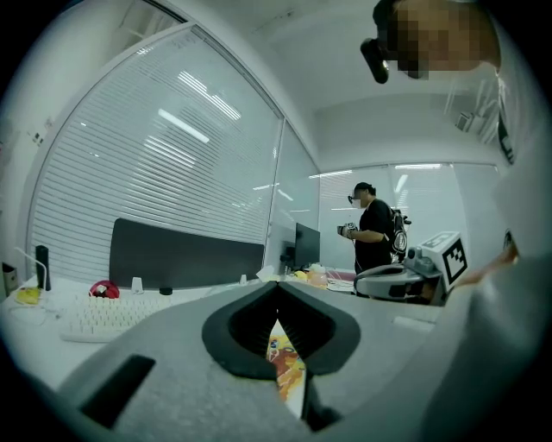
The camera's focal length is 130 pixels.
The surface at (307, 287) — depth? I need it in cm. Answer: 9.5 cm
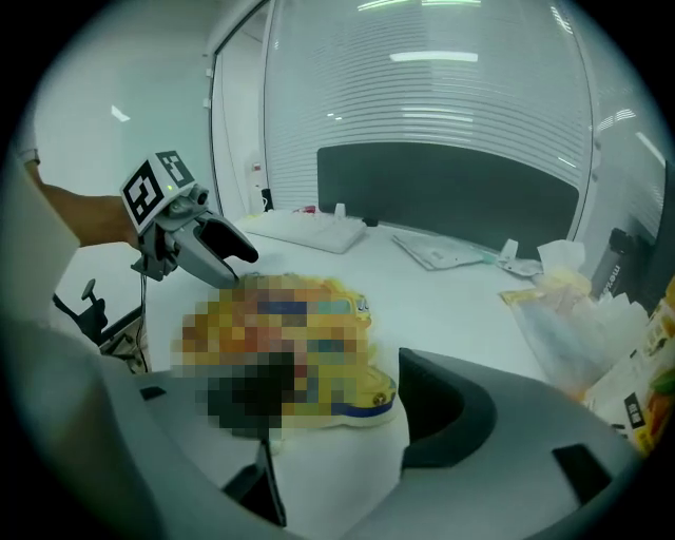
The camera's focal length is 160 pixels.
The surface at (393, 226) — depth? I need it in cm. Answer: 47.9 cm
